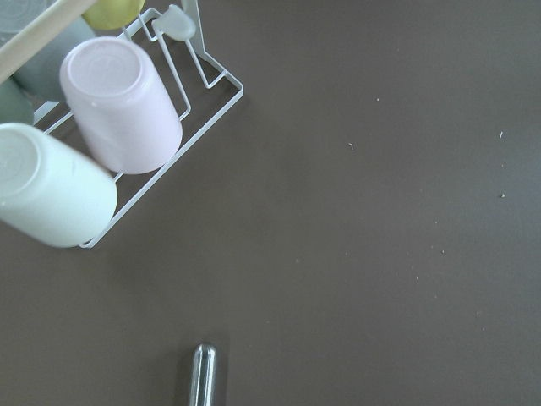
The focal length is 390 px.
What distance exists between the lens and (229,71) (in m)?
0.42

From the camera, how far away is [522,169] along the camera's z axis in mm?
440

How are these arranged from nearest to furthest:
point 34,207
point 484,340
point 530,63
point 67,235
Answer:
point 34,207 < point 67,235 < point 484,340 < point 530,63

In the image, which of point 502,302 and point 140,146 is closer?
point 140,146

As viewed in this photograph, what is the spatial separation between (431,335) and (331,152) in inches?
8.41

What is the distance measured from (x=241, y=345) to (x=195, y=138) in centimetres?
21.0

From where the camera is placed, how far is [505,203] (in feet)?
1.42

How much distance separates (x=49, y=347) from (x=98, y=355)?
0.148 feet

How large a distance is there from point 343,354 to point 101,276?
247 mm

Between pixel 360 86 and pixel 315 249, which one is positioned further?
pixel 360 86

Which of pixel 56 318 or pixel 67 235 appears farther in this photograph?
pixel 56 318

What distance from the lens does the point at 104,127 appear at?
0.839 ft

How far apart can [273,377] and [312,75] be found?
1.033 ft

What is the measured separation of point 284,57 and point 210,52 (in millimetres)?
81

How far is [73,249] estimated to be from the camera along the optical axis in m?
0.38

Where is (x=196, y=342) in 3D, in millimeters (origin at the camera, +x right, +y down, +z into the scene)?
(-71, 132, 377)

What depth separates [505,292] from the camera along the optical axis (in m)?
0.42

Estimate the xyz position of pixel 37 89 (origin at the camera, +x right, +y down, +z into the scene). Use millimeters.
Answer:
(-177, -88, 298)

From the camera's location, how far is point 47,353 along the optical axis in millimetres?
361

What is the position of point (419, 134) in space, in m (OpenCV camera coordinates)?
(0.164, -0.078, 0.433)

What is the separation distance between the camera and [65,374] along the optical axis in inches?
14.16

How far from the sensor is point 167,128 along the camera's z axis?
0.956ft

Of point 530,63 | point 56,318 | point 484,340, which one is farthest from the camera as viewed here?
point 530,63
